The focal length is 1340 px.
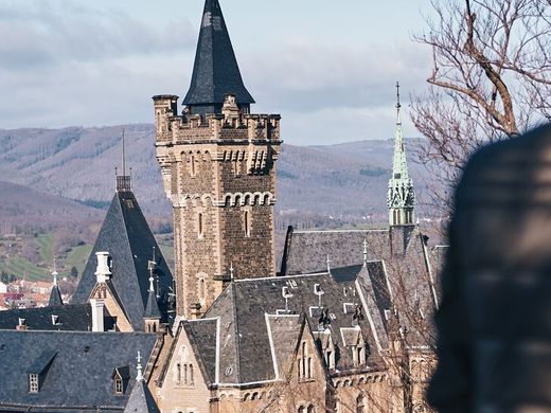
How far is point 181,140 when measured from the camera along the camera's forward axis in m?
62.4

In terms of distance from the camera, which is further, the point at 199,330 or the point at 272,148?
the point at 272,148

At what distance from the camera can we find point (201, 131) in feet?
204

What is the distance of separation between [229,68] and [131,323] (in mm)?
14380

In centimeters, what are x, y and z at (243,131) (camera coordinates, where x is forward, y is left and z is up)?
(6218, 146, 341)

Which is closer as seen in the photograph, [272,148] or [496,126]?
[496,126]

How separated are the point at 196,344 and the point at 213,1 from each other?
20696mm

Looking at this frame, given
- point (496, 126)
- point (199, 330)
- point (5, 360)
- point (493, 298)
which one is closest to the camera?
point (493, 298)

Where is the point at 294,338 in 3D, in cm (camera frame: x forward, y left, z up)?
(4960, -68, -489)

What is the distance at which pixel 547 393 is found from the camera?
8.10 ft

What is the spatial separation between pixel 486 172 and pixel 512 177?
0.07 m

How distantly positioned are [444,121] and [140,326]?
54.6 metres

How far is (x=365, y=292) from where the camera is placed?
5455 cm

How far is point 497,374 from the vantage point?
2560 mm

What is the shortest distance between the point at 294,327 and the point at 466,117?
3605cm

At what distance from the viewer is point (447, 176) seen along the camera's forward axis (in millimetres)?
13557

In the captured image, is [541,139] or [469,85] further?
[469,85]

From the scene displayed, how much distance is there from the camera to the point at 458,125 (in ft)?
47.7

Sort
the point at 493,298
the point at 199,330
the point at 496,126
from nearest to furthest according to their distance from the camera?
the point at 493,298
the point at 496,126
the point at 199,330

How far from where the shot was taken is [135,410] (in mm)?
51819

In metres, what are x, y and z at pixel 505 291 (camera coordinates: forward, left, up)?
(2.57, -0.45, -0.16)

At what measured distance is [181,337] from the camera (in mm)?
50126

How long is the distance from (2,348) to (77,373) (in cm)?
494
